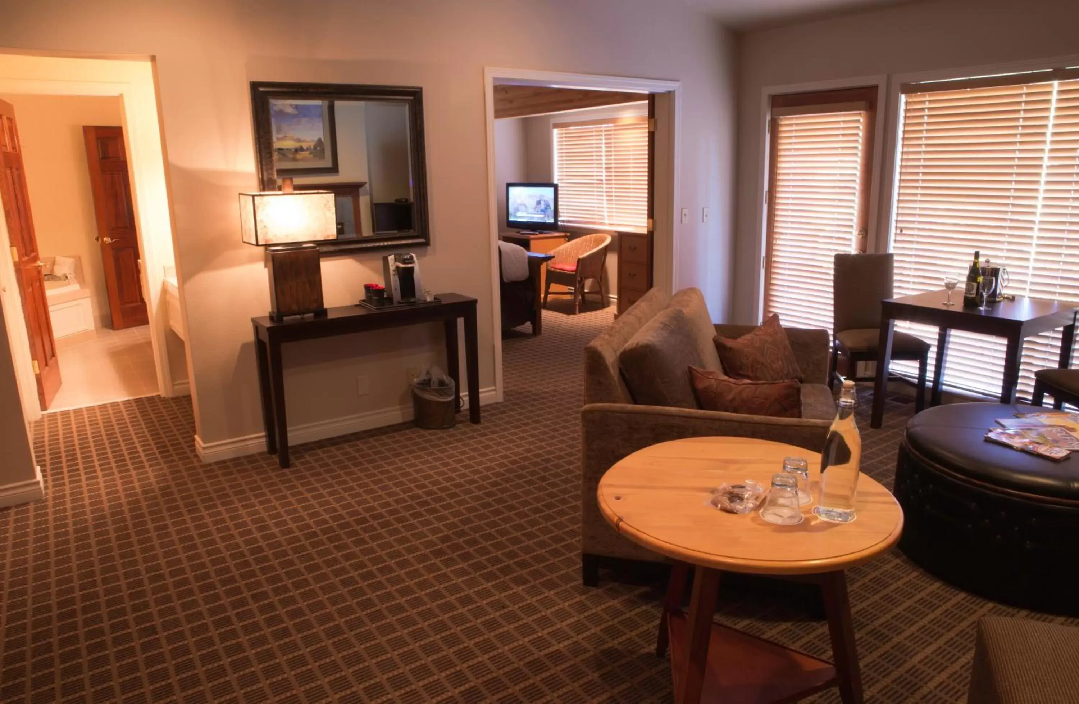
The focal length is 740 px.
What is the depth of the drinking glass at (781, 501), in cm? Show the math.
Endpoints: (782, 471), (782, 525)
Real size: about 13.5 cm
Size in the image = 525 - 471 = 54 px
Distance from the camera = focal length * real size / size in the image = 740 * 13.5 / 54 = 185.0 cm
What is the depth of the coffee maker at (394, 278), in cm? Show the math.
Endpoints: (403, 252), (403, 301)
Real size: about 28.1 cm
Size in the image = 301 - 252 = 49 px
Distance from the camera = focal length * real size / size in the image = 740 * 28.1 / 49 = 424.4 cm
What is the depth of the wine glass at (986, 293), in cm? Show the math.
Endpoints: (984, 274), (987, 307)
Real size: about 18.1 cm
Size in the image = sqrt((987 - 984)^2 + (307 - 274)^2) = 33 px
Distance from the camera = focal length * real size / size in the image = 740 * 18.1 / 33 = 405.9 cm
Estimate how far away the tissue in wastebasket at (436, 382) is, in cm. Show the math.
Endpoints: (412, 383), (454, 383)
Real size: about 26.4 cm
Size in the image = 454 - 412 = 42 px
Distance from the camera = focal length * real size / size in the image = 740 * 26.4 / 42 = 465.1 cm
